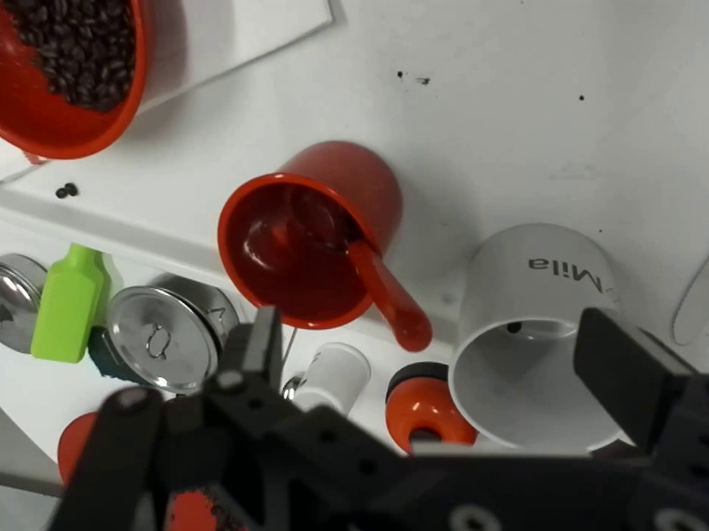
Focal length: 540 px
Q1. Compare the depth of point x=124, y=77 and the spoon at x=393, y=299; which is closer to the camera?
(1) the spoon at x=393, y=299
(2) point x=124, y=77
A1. (1) the spoon at x=393, y=299

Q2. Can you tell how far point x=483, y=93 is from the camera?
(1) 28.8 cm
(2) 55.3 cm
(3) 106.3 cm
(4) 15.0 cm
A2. (1) 28.8 cm

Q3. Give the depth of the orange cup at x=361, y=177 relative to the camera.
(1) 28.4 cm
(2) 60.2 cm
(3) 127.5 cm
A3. (1) 28.4 cm

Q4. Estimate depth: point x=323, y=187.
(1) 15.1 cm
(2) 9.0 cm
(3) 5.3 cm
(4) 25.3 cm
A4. (4) 25.3 cm

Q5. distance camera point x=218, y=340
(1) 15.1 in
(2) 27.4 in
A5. (1) 15.1 in

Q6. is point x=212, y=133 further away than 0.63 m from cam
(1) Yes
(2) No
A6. (2) No

